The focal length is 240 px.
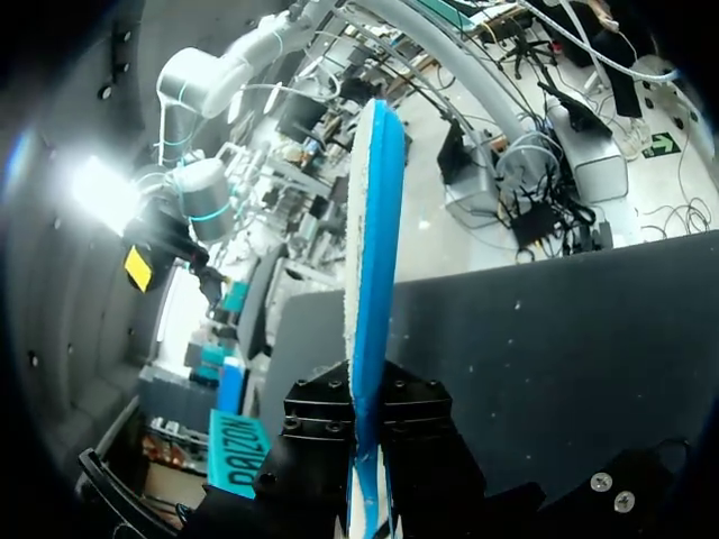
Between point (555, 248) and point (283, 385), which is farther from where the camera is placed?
point (555, 248)

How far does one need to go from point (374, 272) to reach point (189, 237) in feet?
0.98

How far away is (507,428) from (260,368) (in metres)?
1.39

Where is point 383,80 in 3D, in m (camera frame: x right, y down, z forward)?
(0.313, -3.313, 3.017)

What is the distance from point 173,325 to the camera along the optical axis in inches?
125.23

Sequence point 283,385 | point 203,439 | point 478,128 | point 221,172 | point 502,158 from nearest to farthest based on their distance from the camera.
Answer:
point 221,172 → point 283,385 → point 502,158 → point 478,128 → point 203,439

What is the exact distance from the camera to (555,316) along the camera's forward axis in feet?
0.43

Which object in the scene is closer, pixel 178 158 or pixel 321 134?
pixel 178 158

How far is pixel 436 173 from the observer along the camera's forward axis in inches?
61.47

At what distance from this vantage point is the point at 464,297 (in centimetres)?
21.3

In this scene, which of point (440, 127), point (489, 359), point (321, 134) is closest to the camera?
point (489, 359)

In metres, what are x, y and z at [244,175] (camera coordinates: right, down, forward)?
(-0.915, -0.756, 1.521)

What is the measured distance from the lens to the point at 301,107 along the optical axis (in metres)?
1.68

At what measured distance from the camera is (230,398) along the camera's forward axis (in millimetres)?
1161

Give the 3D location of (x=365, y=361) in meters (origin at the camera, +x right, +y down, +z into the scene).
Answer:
(0.000, 0.026, 0.070)

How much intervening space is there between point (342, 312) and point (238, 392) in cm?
126.8

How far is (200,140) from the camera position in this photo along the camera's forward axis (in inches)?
131.73

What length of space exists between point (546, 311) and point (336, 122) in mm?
2332

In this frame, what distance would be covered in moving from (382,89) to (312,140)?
7.042 feet

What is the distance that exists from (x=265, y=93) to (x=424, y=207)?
15.731ft

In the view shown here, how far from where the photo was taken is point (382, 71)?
2801 mm

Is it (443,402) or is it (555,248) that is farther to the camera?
(555,248)

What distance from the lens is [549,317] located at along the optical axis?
135 millimetres
